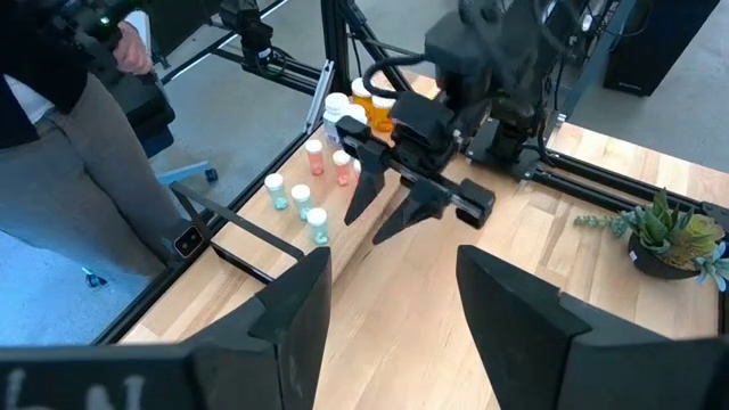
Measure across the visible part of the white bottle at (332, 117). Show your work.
Real size ≈ 8.6 cm
Edge pixels: (327, 141), (339, 93)
Apparent size = √((339 − 327)² + (141 − 93)²) = 49 px
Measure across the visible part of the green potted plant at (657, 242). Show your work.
Real size ≈ 10.1 cm
Edge pixels: (641, 270), (677, 209)
Apparent size = √((677 − 641)² + (270 − 209)²) = 71 px
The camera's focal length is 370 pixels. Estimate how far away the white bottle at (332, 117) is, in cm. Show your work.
Distance = focal length × real size ÷ apparent size = 370 × 8.6 ÷ 49 = 64.9 cm
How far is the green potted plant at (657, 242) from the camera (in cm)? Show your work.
Distance = focal length × real size ÷ apparent size = 370 × 10.1 ÷ 71 = 52.6 cm
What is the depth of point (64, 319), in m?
1.375
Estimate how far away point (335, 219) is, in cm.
58.0
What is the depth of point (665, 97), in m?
2.123
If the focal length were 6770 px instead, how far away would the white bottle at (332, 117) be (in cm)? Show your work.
Distance = focal length × real size ÷ apparent size = 6770 × 8.6 ÷ 49 = 1188.2 cm
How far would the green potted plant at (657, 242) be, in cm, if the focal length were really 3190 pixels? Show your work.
Distance = focal length × real size ÷ apparent size = 3190 × 10.1 ÷ 71 = 453.8 cm
